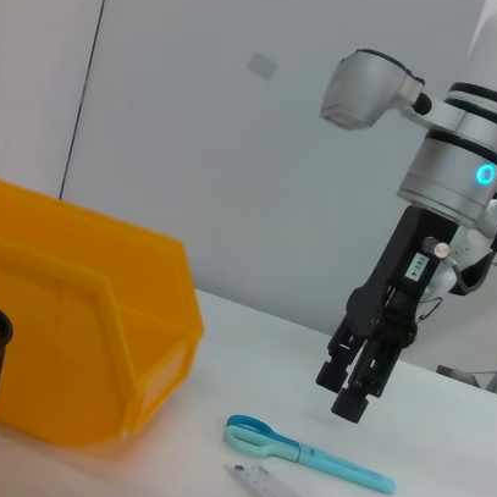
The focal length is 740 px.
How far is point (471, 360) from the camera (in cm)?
300.9
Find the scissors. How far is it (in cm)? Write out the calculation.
Position in the image: (304, 451)
Endpoints: (225, 427), (394, 484)
Apparent span = √((394 − 225)² + (484 − 427)²) = 178 px
Physical span ≈ 12.5 cm
Distance = focal length × physical span / apparent span = 740 × 12.5 / 178 = 52.0 cm
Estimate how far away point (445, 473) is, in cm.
58.2
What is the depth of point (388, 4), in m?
0.777
